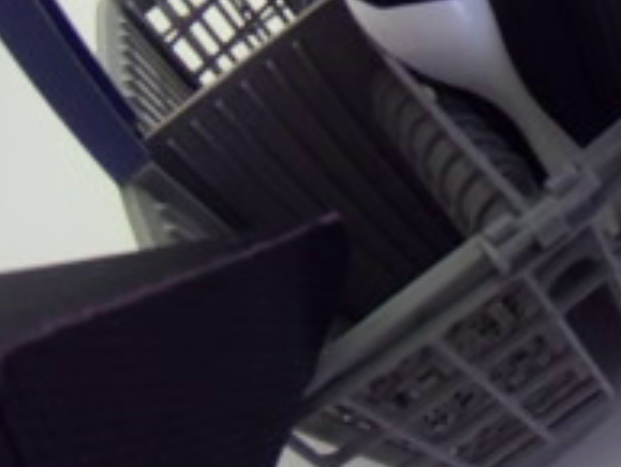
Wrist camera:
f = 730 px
Q: How far away does pixel (423,384) sit from the point where this was shot?
[A] 20.5 cm [B] 13.7 cm
A: [B]
Q: Would you say pixel (390,101) sits under 8 cm away from the camera?
[A] Yes [B] No
A: [B]
Q: Can you tell how far pixel (336,185) is from the camera?
[A] 35.2 cm [B] 19.0 cm
A: [B]
Q: distance pixel (390,101) and pixel (168,262)
[A] 5.2 cm [B] 9.8 cm [C] 18.7 cm [D] 2.7 cm
A: [B]
Q: Farther one, pixel (168,262) or pixel (265,62)?
[A] pixel (168,262) [B] pixel (265,62)
A: [B]
Q: Say the depth of pixel (191,262).
[A] 8.1 cm [B] 14.2 cm
A: [A]
Q: Compute the depth of pixel (445,181) in camera coordinates.
[A] 7.9 cm [B] 14.8 cm
A: [B]
Q: How far apart, point to point, are pixel (265,62) and pixel (336,185)?
[A] 2.7 cm [B] 4.0 cm [C] 1.8 cm
A: [B]
